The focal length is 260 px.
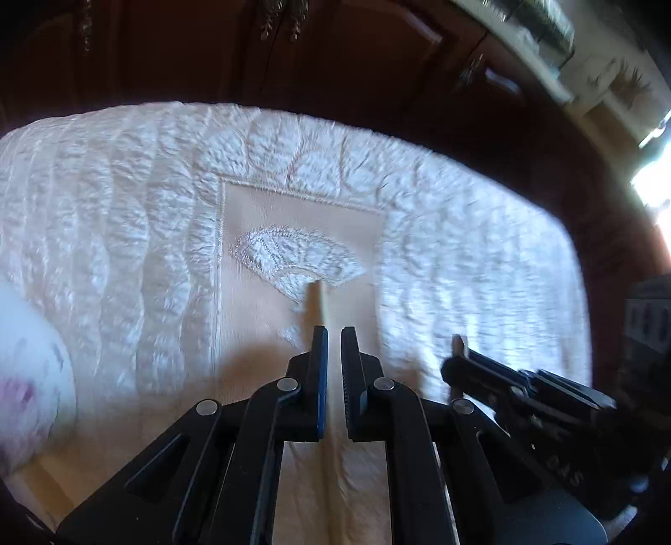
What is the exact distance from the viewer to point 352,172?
0.492ft

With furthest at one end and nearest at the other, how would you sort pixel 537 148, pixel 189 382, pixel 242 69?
1. pixel 537 148
2. pixel 242 69
3. pixel 189 382

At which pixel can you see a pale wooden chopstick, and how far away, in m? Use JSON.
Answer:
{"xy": [320, 302], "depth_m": 0.148}

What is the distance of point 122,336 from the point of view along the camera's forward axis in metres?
0.102

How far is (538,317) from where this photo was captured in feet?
0.754

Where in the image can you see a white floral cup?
(25,377)

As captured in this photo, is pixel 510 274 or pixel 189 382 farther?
pixel 510 274

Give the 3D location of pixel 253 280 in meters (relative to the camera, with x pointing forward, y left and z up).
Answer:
(0.139, 0.043, -0.003)

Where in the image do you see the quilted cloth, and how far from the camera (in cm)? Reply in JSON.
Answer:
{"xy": [126, 235], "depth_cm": 11.2}

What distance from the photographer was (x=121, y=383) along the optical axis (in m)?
0.092

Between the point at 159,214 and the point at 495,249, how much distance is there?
0.860ft

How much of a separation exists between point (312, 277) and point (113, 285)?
0.392ft

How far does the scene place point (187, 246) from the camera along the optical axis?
0.127 m

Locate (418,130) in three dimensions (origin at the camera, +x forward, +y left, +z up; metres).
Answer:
(0.580, -0.229, 0.380)

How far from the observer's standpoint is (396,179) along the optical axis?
0.161 meters

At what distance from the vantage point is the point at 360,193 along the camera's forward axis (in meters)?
0.154

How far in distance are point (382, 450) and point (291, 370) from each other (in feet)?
0.294

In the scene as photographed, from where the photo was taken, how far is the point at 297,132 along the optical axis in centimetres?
13.7

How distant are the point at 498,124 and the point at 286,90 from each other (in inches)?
23.42

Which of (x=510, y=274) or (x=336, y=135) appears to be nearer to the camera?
(x=336, y=135)
